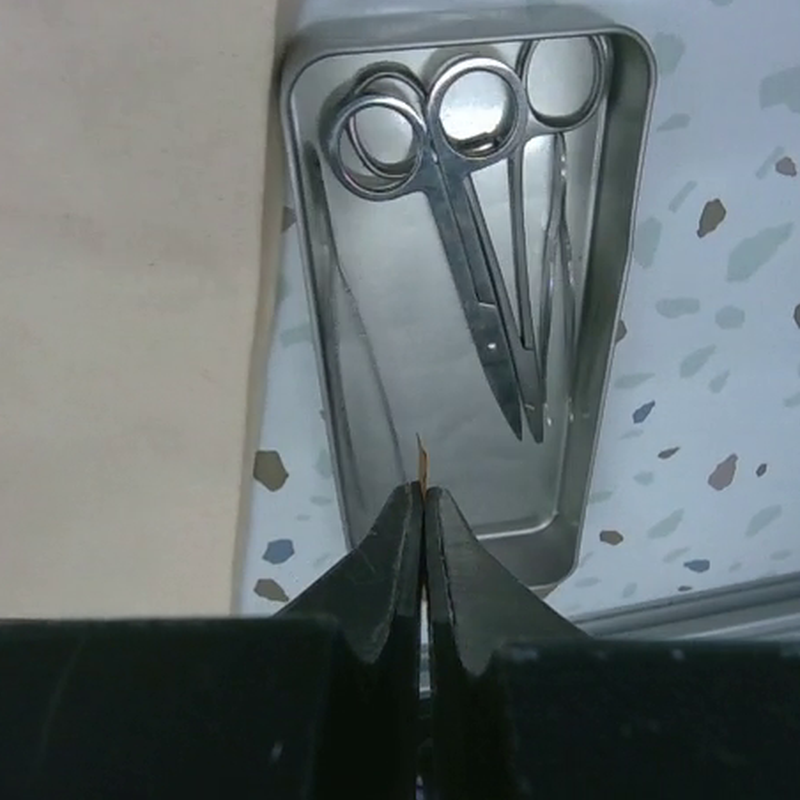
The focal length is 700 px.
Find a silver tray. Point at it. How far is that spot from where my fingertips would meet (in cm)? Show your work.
Where the fingertips would meet: at (423, 502), depth ≈ 14.9 cm
Silver tray: at (402, 379), depth ≈ 24.0 cm
Ahead = object depth - fingertip depth = 24.0 - 14.9 = 9.1 cm
Right of the fingertips ≈ -0.8 cm
Down from the fingertips ≈ -3.1 cm
Straight-line distance = √(ahead² + right² + down²) = √(9.1² + (-0.8)² + (-3.1)²) = 9.6 cm
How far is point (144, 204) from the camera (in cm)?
18.5
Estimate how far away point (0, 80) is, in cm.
16.2
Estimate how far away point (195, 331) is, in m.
0.211
